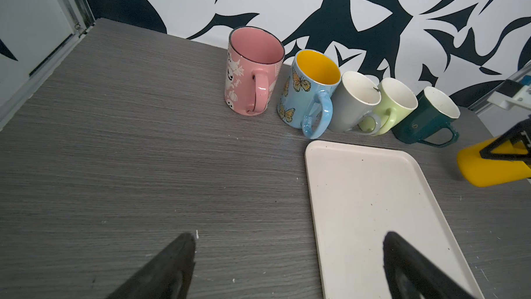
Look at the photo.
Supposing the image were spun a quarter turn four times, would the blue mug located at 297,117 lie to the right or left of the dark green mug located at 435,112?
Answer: left
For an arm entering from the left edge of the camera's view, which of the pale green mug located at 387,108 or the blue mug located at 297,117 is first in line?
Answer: the blue mug
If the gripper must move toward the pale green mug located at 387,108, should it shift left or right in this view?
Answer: right
